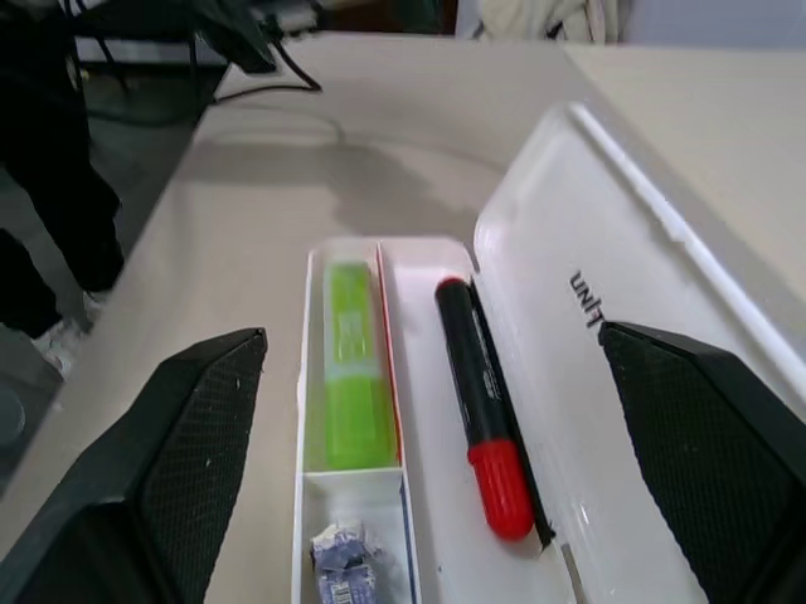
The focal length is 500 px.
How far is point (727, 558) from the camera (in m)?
0.064
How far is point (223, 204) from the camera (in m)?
0.319
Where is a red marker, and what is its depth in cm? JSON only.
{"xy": [494, 459], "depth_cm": 18.0}
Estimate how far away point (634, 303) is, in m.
0.153
